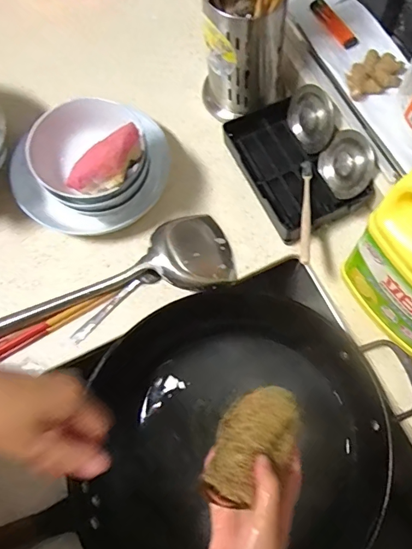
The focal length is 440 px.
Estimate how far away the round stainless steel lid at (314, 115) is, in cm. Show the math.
Opposite edges: (311, 84), (311, 155)
True size ≈ 9.4 cm
Size in the image = 155 - 84 = 71 px
Distance = focal length * true size / size in the image = 440 * 9.4 / 71 = 58.3 cm
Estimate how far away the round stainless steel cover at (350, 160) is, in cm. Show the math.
Opposite edges: (333, 138), (368, 187)
True size ≈ 7.7 cm
Size in the image = sqrt((368 - 333)^2 + (187 - 138)^2) = 60 px
Distance = focal length * true size / size in the image = 440 * 7.7 / 60 = 56.5 cm
